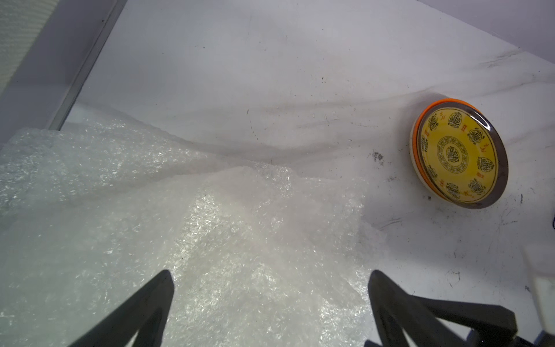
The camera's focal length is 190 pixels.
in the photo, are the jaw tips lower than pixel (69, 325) no
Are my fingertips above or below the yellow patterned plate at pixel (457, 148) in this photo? below
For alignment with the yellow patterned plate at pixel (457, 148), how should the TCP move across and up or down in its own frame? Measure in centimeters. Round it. right by 29 cm, then down by 2 cm
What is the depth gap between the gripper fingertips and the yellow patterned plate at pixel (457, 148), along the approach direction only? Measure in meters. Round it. approx. 0.22 m
